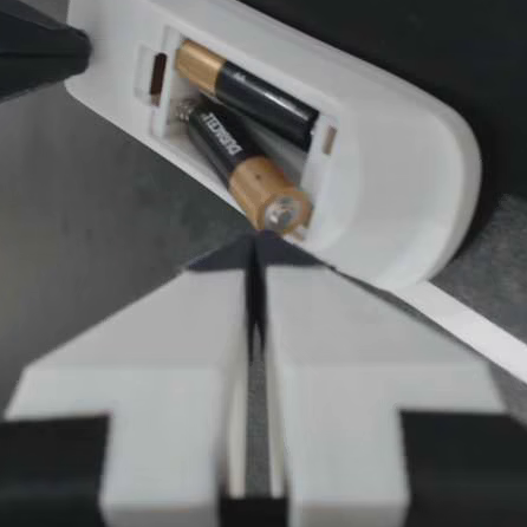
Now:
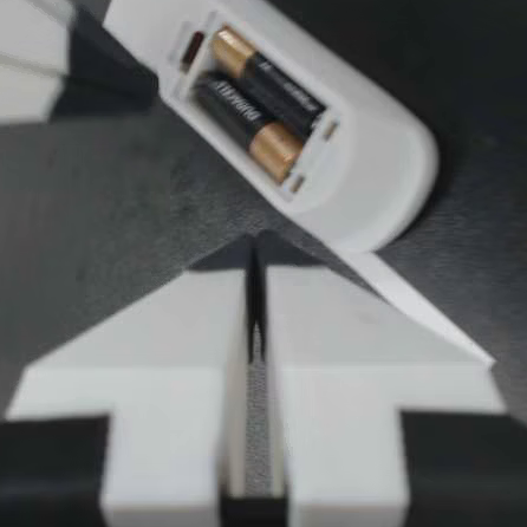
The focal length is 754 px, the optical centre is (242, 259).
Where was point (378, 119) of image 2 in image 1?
[386, 115]
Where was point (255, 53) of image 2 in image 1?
[225, 64]
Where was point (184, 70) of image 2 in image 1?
[155, 102]
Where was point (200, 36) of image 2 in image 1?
[162, 58]
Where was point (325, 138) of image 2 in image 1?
[326, 151]
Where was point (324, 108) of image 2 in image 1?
[317, 113]
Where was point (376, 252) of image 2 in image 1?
[430, 280]
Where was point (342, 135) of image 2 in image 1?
[341, 142]
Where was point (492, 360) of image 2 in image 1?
out of view
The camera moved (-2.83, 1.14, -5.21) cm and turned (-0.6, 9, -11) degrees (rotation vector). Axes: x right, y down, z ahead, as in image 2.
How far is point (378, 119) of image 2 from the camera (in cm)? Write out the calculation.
In image 1: (386, 115)
Lens distortion: small
Corrected for the turn = (386, 115) rotated by (0.6, -9, 11) degrees = (292, 128)
Shift in x = 292 - 378 = -86 px
Pixels from centre = 292 - 242 = 50 px
Depth = (focal length * move right - pixels from centre * move ahead) / shift = (754 * (-2.83) - 50 * (-5.21)) / (-86) = (-2133.82 - (-260.5)) / (-86) = -1873.32 / (-86) = 21.8 cm
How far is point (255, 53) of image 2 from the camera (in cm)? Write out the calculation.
In image 1: (225, 64)
Lens distortion: small
Corrected for the turn = (225, 64) rotated by (0.6, -9, 11) degrees = (145, 42)
Shift in x = 145 - 255 = -110 px
Pixels from centre = 145 - 242 = -97 px
Depth = (focal length * move right - pixels from centre * move ahead) / shift = (754 * (-2.83) - (-97) * (-5.21)) / (-110) = (-2133.82 - 505.37) / (-110) = -2639.19 / (-110) = 24.0 cm
